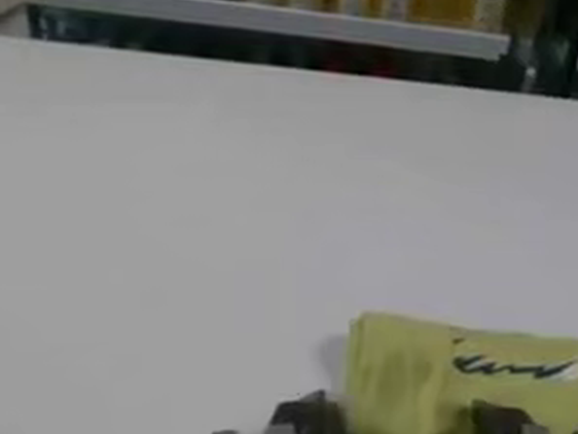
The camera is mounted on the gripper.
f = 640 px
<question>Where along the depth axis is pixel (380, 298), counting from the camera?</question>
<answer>About 0.295 meters from the camera.</answer>
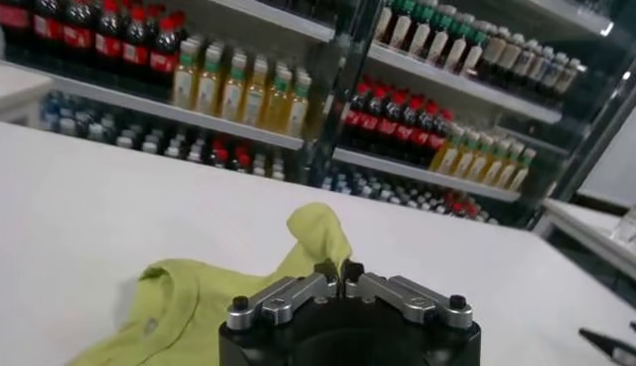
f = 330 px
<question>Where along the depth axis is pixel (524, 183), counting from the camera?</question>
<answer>About 1.402 meters from the camera.</answer>
